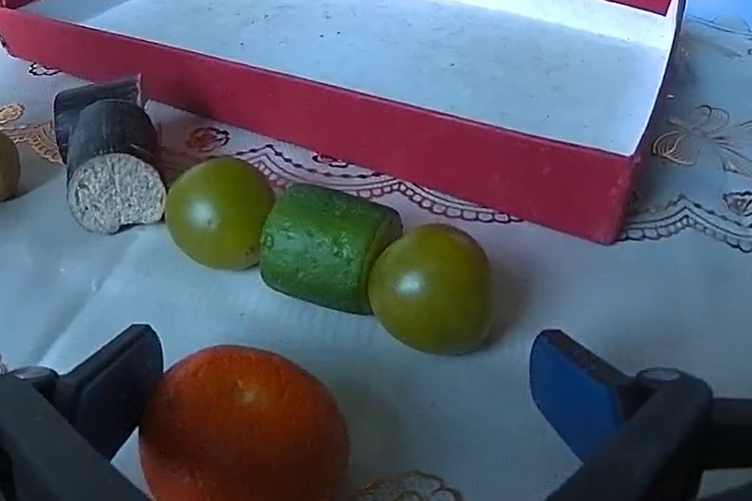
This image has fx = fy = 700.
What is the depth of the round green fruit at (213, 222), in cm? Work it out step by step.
Actual span ≈ 3.3 cm
Opposite edges: (202, 264), (232, 158)
Span in pixels = √((232 - 202)² + (264 - 158)²) = 110 px
Depth = focal length · actual span / span in pixels = 700 · 3.3 / 110 = 21.0 cm
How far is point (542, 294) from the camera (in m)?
0.199
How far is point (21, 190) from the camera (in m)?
0.245
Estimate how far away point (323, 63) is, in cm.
32.8
